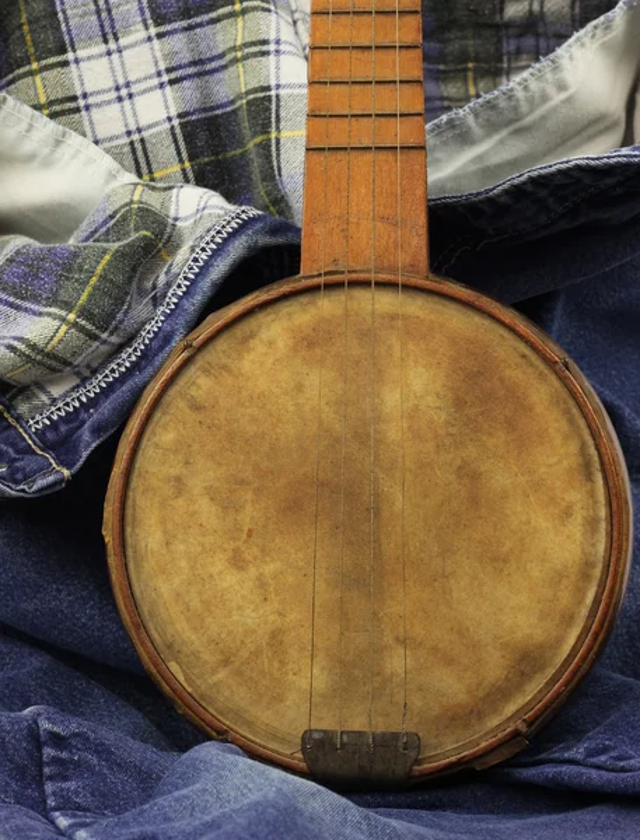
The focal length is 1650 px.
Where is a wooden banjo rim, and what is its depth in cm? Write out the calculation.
Location: (612, 482)
Edge pixels: (112, 482), (629, 553)
Size in the image = √((629 - 112)² + (553 - 482)²) = 522 px
Real size ≈ 18.0 cm
Distance from the camera = focal length · real size / size in the image = 1650 · 18.0 / 522 = 56.9 cm
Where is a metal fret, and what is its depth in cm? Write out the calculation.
Location: (364, 146)
Edge pixels: (305, 147), (425, 144)
Size in the image = √((425 - 305)² + (147 - 144)²) = 120 px
Real size ≈ 4.3 cm
Distance from the camera = focal length · real size / size in the image = 1650 · 4.3 / 120 = 59.1 cm
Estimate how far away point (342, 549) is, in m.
0.576
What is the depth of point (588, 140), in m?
0.726
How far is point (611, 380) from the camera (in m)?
0.736
